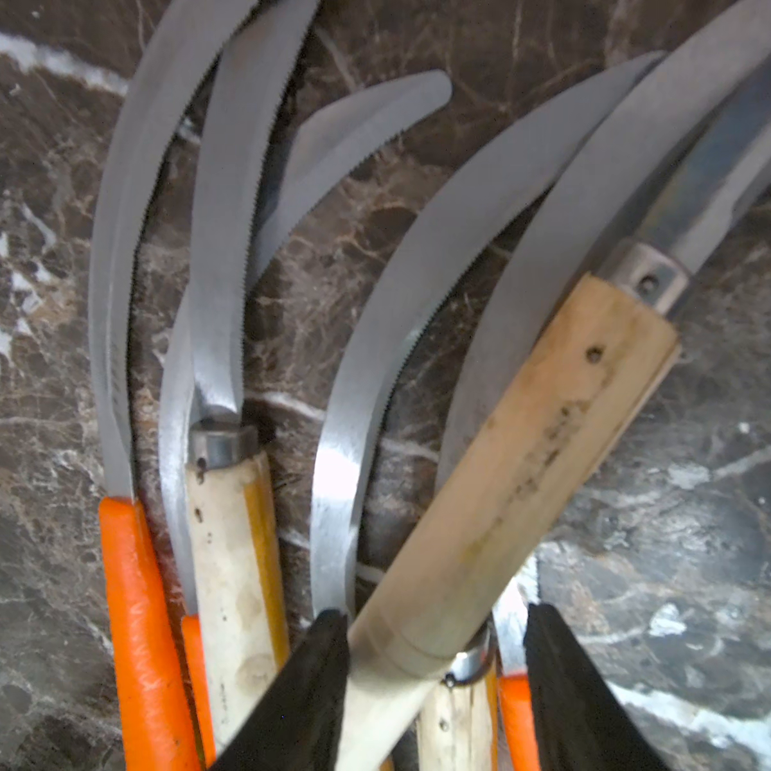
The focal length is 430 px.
Should a hand pushing the orange handle at (155, 718) toward the gripper rest on its left side, camera's view?
yes
In the camera's view, which way would the wooden handle at (601, 360) need to slide to line up with the orange handle at (155, 718): left or right?
left
Reading the photo as a north-up map, which of the wooden handle at (601, 360) or the orange handle at (155, 718) would you reach first when walking in from its northern edge?
the wooden handle
Moving at the same steady speed straight from the camera, which could the gripper reach last, the wooden handle at (601, 360) or the orange handle at (155, 718)?
the orange handle
When rendering a z-buffer whose values increase with distance from the camera, which has the smaller value, the wooden handle at (601, 360) or the orange handle at (155, 718)?
the wooden handle
